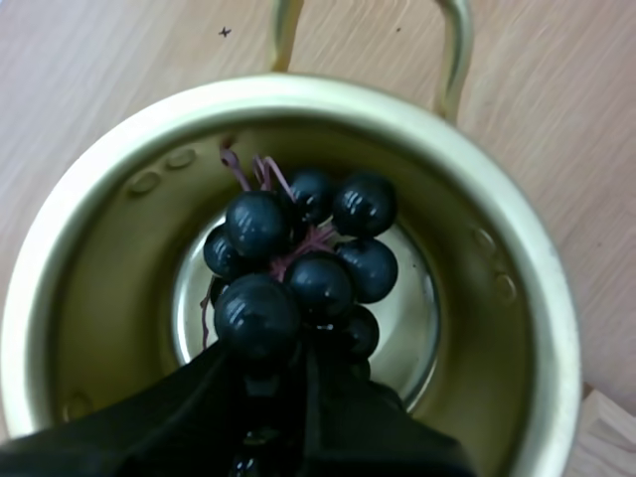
camera range to the pot located at <90, 257>: 125 millimeters.
camera range to the spot at pixel <584, 177>: 169 millimeters.
camera range to the spot at pixel <563, 23>: 168 millimeters.
camera range to the spot at pixel <505, 84>: 170 millimeters.
